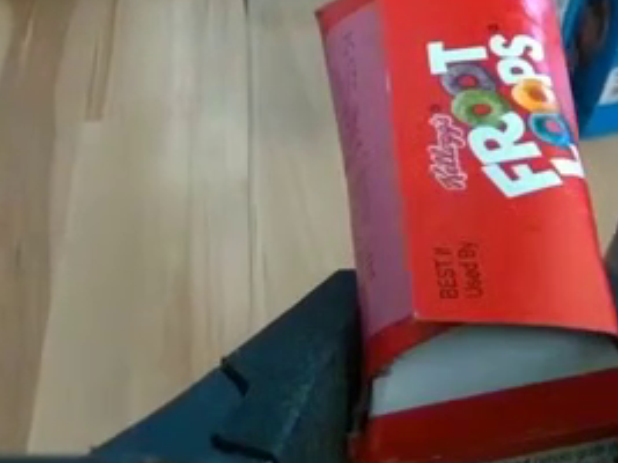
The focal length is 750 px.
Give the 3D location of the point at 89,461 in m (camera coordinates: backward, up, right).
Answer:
(-0.038, -0.011, -0.010)

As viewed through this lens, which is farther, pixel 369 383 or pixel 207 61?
pixel 207 61

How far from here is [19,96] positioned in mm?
497

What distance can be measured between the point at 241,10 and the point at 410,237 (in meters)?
0.479

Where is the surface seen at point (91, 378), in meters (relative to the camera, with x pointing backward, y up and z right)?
(-0.388, -0.070, -0.104)

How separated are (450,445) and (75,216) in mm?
386

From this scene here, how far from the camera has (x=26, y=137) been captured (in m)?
0.478

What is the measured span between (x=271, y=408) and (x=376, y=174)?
0.037m

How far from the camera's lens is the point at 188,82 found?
1.637 ft

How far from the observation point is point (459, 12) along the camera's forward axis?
106mm

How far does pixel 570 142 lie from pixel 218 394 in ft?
0.180

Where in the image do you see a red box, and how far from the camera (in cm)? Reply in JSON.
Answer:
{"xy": [484, 248], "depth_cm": 8.5}

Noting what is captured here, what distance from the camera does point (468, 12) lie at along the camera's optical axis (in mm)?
106

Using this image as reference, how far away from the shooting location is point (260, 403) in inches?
2.72

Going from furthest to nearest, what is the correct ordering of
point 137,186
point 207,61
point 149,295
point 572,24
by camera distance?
1. point 207,61
2. point 137,186
3. point 149,295
4. point 572,24

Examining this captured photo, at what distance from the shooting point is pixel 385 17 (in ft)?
0.352

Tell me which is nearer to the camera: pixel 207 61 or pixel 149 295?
pixel 149 295

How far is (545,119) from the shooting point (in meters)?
0.095
